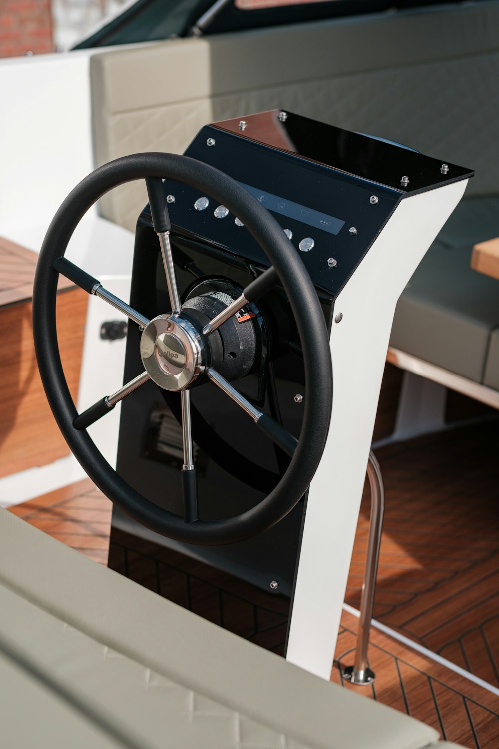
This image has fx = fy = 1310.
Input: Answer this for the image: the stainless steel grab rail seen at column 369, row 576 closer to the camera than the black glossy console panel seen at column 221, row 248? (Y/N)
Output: N
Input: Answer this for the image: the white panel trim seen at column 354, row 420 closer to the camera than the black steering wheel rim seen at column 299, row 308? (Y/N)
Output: N
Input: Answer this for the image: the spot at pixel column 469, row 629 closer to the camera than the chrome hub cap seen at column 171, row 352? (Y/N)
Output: N
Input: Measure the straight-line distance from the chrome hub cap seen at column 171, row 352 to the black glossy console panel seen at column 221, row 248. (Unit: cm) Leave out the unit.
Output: 15.7
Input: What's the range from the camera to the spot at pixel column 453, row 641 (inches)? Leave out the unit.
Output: 72.6
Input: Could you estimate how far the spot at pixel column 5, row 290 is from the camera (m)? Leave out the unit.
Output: 1.972
